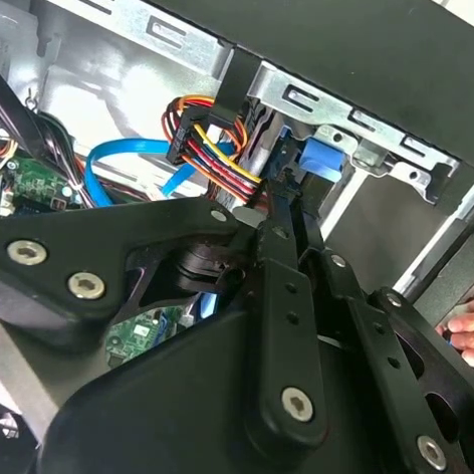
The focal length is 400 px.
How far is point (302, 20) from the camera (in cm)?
11.9
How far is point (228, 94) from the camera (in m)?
0.13
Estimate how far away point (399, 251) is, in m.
0.20
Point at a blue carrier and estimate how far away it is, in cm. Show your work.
Location: (319, 158)
Opposite edges: (302, 151), (341, 168)
Apparent span = sqrt((341 - 302)^2 + (168 - 151)^2) = 43 px
True span ≈ 1.7 cm
Distance = focal length * true span / apparent span = 400 * 1.7 / 43 = 15.8 cm
